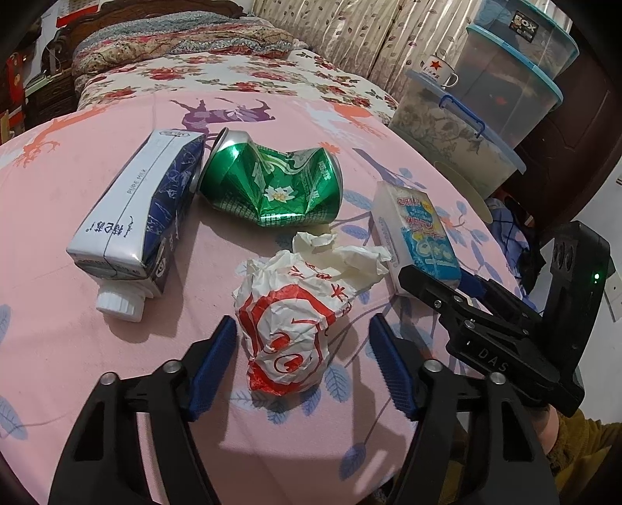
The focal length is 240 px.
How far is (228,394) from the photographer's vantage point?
109mm

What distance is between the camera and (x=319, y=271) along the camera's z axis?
10.7 cm

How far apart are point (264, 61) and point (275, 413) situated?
1.448m

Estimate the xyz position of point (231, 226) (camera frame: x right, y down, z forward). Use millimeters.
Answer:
(-54, -26, 169)

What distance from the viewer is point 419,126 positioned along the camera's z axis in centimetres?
59.9

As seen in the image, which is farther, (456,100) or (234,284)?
(456,100)

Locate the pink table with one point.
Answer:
(58, 350)

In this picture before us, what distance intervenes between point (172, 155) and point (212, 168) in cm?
2.9

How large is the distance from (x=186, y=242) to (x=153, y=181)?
0.176 ft

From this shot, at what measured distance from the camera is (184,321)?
121 millimetres

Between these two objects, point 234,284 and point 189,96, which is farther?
point 189,96

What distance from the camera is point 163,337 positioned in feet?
0.365

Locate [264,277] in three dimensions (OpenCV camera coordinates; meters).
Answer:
(-0.017, 0.006, 0.098)

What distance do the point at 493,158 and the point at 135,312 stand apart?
31.29 inches

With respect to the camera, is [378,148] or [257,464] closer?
[257,464]

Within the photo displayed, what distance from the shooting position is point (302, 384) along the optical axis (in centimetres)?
9.8

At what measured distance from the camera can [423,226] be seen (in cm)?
18.5

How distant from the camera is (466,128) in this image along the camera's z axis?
0.489m
